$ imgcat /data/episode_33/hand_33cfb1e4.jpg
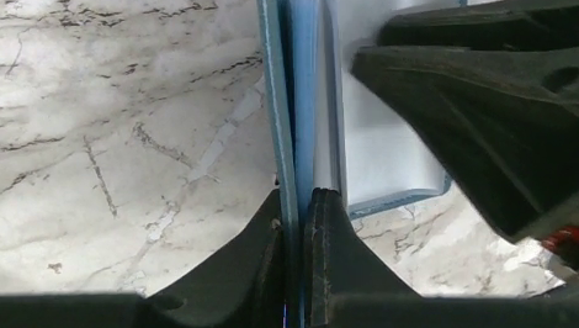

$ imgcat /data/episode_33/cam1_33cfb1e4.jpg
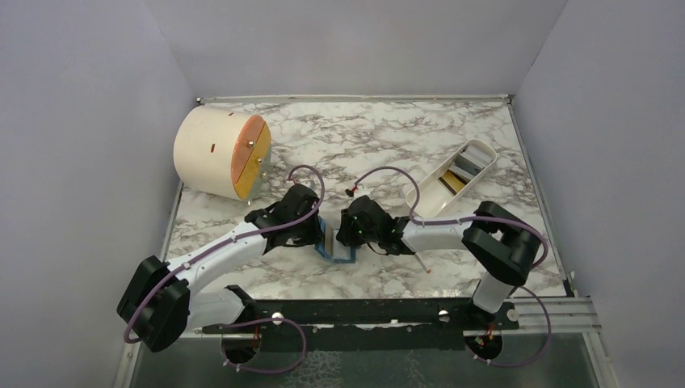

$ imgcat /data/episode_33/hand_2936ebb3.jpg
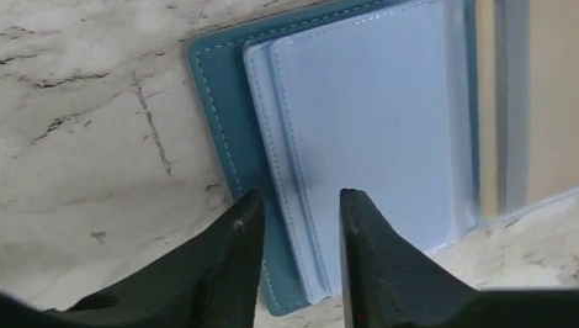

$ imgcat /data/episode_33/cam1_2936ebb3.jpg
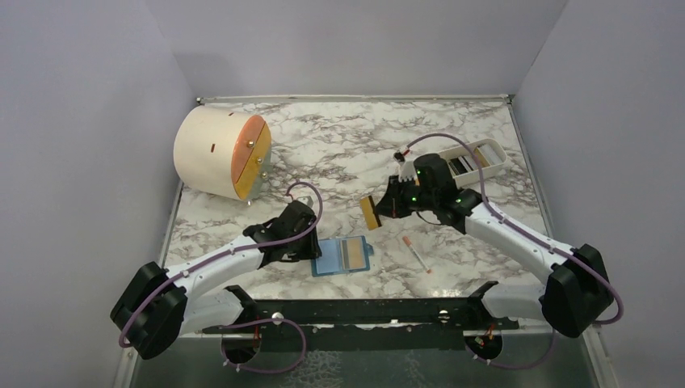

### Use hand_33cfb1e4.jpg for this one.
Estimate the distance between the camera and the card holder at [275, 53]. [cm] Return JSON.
{"estimate_cm": 11.3}

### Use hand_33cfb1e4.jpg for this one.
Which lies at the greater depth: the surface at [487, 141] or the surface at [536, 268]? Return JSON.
{"estimate": "surface at [536, 268]"}

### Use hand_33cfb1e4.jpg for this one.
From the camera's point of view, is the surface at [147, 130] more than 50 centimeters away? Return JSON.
{"estimate": false}

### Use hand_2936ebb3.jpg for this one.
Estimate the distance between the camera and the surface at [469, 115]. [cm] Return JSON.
{"estimate_cm": 17.2}

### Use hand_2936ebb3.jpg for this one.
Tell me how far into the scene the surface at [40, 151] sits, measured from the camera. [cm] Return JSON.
{"estimate_cm": 14.3}

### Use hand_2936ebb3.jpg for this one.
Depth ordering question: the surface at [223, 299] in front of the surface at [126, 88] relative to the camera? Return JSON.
{"estimate": true}

